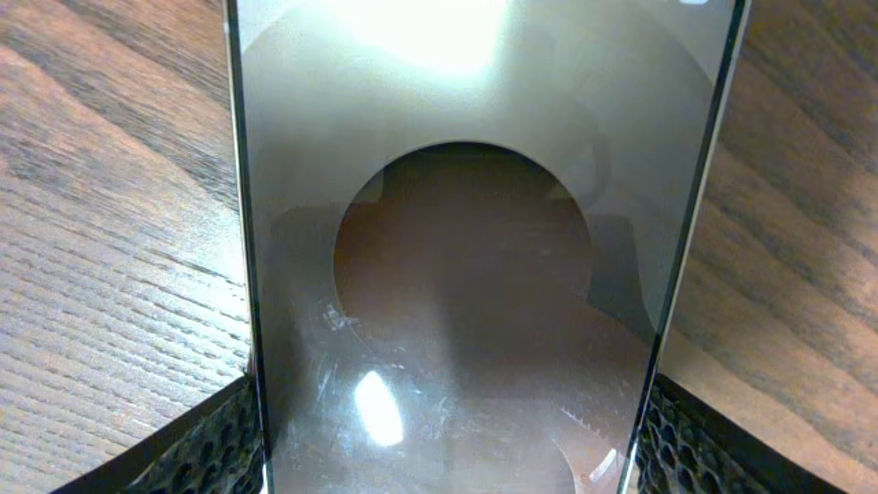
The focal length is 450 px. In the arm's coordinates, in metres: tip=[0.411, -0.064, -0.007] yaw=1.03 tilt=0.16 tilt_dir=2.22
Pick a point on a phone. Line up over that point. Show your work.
Phone: at (476, 135)
Going straight down, the gripper lands at: (437, 405)
Error right in the picture ≈ 0.005 m
Error up in the picture ≈ 0.057 m
Picture right, in the arm's axes = (cos(yaw), sin(yaw)) = (cos(1.03), sin(1.03)) = (0.515, 0.857)
Picture up, in the arm's axes = (-sin(yaw), cos(yaw)) = (-0.857, 0.515)
Move = error right * picture right + error up * picture up = 0.005 * (0.515, 0.857) + 0.057 * (-0.857, 0.515) = (-0.046, 0.034) m
Goal = tip + move = (0.411, -0.064) + (-0.046, 0.034) = (0.365, -0.030) m
Distance to move = sqrt((-0.046)^2 + 0.034^2) = 0.057 m
Lined up before moving (within 0.02 m)? 0.057 >= 0.02, so no
